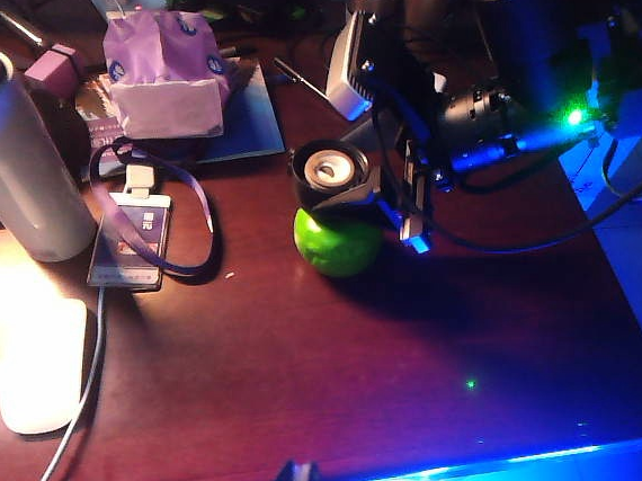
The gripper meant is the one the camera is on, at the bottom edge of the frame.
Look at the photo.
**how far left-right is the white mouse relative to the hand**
0.232 meters to the left.

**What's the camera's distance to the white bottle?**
0.392 meters.

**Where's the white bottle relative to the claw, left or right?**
Left.

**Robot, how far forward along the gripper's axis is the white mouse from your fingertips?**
0.237 meters.

